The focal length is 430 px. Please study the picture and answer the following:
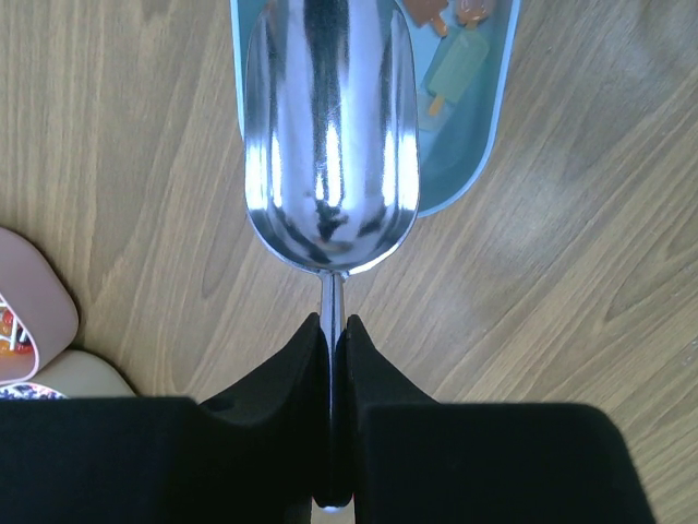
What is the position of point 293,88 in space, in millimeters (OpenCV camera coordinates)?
(-15, -47, 111)

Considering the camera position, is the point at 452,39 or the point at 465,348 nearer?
the point at 452,39

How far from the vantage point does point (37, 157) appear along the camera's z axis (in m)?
0.25

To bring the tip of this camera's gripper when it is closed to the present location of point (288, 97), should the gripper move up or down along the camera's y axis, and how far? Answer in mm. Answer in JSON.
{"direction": "up", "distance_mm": 64}

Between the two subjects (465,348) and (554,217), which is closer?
(554,217)

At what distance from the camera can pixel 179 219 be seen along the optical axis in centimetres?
25.3

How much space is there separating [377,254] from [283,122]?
45 mm

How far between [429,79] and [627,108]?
0.288 ft

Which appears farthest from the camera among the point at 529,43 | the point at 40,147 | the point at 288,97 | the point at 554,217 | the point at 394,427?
the point at 40,147

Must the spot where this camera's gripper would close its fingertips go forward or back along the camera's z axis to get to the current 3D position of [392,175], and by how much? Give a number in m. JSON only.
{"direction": "back", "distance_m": 0.031}

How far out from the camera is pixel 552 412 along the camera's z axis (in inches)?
1.34

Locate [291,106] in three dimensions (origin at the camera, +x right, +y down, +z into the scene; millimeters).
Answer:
(-16, -43, 114)

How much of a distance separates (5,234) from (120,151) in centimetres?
10.4

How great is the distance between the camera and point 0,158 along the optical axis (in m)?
0.26

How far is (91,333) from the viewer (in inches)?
12.27

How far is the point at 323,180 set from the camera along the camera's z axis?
117mm

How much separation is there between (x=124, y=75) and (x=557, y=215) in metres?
0.23

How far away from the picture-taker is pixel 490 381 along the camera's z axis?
0.876 feet

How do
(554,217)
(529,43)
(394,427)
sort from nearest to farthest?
(394,427), (529,43), (554,217)

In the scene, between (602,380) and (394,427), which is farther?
(602,380)

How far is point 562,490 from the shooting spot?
3.0cm

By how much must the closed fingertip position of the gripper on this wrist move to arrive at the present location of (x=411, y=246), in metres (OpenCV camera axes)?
(0.039, -0.030, 0.085)

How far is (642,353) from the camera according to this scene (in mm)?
239

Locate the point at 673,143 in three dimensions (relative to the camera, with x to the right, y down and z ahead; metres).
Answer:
(0.143, -0.055, 0.188)

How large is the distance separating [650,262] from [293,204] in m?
0.19

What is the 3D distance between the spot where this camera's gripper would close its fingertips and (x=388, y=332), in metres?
0.12

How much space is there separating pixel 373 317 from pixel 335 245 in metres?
0.14
